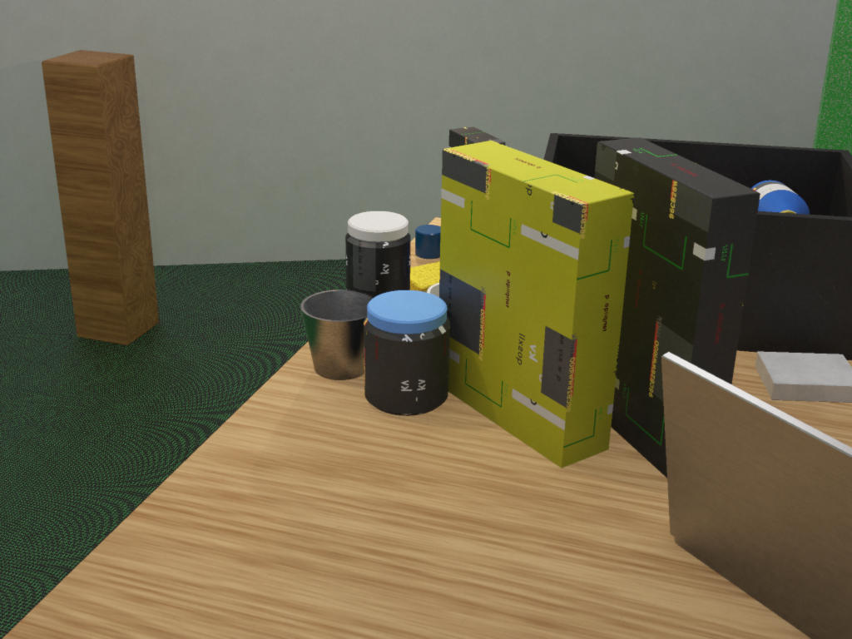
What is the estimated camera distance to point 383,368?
3.643ft

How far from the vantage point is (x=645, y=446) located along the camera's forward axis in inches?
41.73

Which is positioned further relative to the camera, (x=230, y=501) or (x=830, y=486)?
(x=230, y=501)

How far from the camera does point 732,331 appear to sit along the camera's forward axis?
3.186 ft

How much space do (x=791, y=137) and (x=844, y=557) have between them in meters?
3.538

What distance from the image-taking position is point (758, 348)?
1281 millimetres

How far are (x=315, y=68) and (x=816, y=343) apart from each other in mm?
2709

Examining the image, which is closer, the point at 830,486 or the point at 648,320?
the point at 830,486

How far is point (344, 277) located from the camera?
3.833m

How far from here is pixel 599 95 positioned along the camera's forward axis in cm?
386.2

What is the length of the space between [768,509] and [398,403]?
42.5 cm

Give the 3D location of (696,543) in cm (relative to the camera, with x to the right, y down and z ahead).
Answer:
(22.6, 18.7, 90.9)

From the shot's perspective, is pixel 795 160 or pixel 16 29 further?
pixel 16 29

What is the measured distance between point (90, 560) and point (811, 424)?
2.368 feet

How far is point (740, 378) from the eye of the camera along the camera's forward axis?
1.223 metres

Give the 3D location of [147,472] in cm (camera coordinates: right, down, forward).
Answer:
(-68.5, 37.6, 267.6)

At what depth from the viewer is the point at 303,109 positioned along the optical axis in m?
3.743
